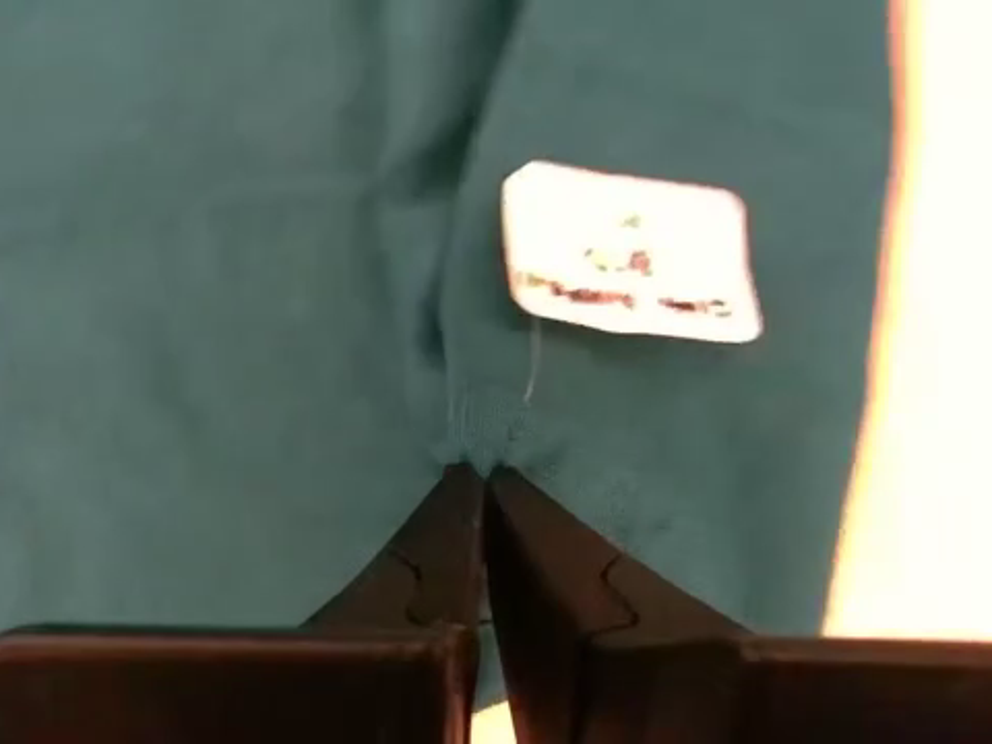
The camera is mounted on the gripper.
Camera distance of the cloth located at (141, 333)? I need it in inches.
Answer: 5.7 in.
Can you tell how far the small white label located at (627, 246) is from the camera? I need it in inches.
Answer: 5.6 in.
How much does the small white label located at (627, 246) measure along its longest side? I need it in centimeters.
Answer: 5.5 cm.
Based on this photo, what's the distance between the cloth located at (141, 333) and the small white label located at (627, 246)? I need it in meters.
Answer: 0.106 m.
